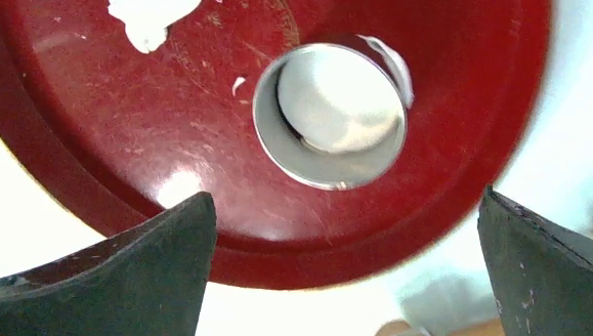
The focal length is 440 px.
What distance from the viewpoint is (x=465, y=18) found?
197 mm

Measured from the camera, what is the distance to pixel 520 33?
18.9 cm

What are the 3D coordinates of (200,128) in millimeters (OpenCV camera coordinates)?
(-55, -23, 263)

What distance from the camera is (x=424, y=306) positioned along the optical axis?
0.942 ft

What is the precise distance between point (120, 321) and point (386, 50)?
0.168 metres

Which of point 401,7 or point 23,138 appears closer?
point 401,7

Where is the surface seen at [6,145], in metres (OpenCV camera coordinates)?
(-0.165, -0.013, 0.273)

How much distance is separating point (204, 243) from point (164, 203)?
0.546 ft

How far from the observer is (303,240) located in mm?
282

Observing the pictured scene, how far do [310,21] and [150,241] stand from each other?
0.489 ft

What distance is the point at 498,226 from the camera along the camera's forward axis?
4.89 inches

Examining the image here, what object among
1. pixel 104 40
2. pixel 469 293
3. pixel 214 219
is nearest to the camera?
pixel 214 219

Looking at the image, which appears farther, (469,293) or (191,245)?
(469,293)

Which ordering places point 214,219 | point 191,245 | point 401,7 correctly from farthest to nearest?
point 401,7 → point 214,219 → point 191,245

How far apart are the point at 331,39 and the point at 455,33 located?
6.0 centimetres

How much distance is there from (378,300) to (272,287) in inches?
2.86

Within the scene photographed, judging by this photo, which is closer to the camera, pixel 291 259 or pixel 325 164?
pixel 325 164

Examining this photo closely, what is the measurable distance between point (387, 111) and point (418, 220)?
6.8cm

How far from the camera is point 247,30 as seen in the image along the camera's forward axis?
227mm

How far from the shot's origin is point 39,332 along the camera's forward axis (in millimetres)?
69

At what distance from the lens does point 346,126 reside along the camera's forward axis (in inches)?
9.13

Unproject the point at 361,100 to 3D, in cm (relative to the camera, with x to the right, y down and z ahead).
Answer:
(3.4, -3.4, 22.3)

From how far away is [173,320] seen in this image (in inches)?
4.63
